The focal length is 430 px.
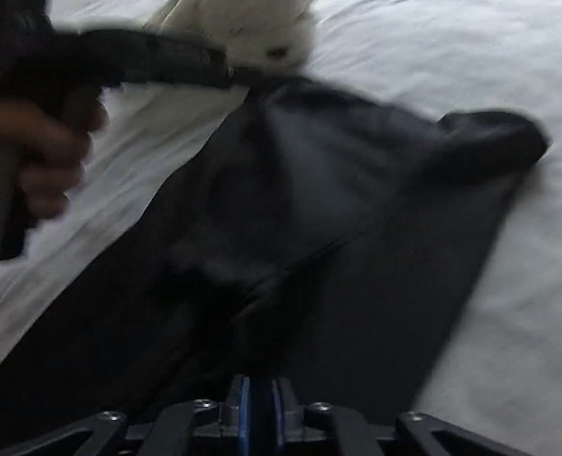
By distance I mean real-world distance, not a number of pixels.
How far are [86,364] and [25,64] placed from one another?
16.4cm

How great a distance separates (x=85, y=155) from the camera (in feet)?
0.761

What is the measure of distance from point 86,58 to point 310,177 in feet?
0.467

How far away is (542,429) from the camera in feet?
0.480

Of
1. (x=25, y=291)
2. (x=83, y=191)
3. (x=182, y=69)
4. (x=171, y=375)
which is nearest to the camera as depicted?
(x=171, y=375)

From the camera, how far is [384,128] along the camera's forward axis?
0.283m

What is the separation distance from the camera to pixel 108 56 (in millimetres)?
193

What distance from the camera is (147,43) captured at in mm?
201

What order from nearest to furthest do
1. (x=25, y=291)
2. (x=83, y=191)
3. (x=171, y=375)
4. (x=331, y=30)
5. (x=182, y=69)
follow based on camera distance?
(x=171, y=375), (x=182, y=69), (x=25, y=291), (x=83, y=191), (x=331, y=30)

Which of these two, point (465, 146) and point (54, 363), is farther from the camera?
point (465, 146)

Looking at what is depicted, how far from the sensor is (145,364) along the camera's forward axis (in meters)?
0.203

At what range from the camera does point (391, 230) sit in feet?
0.739

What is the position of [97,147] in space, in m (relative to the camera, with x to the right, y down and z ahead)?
(-0.175, -0.082, 0.383)

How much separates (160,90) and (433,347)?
0.386m

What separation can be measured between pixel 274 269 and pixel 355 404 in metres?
0.076

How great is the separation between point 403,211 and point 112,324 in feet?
0.571

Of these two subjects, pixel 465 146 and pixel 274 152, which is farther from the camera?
pixel 274 152

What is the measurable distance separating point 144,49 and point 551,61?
1.326 ft

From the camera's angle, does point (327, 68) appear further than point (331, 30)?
No

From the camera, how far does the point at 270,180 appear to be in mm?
266

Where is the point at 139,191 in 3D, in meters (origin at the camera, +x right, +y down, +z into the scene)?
(-0.107, -0.030, 0.316)

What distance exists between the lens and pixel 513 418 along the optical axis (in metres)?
0.154

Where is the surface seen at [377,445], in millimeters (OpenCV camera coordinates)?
(21, 44, 79)
